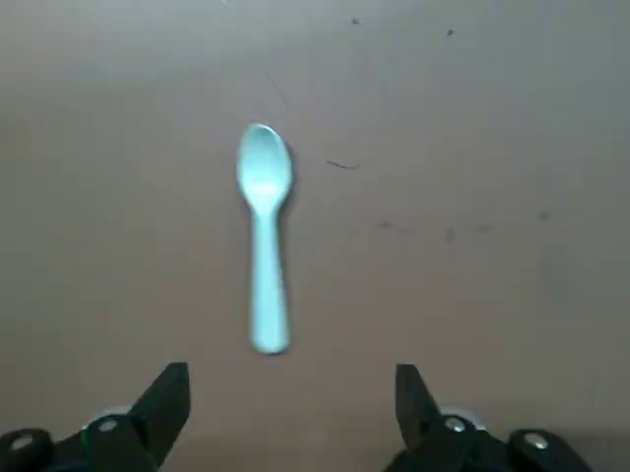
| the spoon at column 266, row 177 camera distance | 25.0 cm |
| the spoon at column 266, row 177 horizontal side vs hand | left |
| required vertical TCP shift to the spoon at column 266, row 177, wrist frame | up: 8.3 cm |
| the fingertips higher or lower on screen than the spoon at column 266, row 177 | lower |
